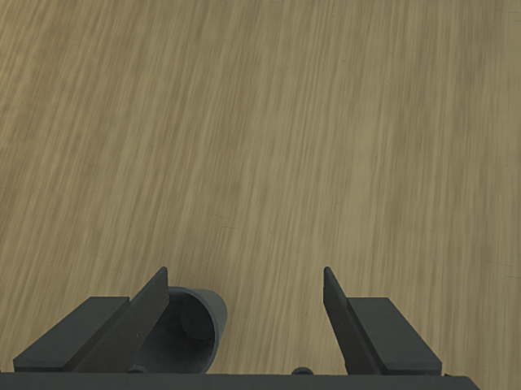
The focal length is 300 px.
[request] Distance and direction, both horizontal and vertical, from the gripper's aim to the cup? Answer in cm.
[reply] 7.2 left / 12.2 down
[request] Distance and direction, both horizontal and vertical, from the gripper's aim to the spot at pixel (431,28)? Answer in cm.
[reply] 20.0 right / 20.2 up
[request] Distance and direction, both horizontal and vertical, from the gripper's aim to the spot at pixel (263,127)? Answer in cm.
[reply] 0.5 right / 8.7 up
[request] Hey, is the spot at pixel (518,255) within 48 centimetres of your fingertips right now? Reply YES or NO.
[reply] YES
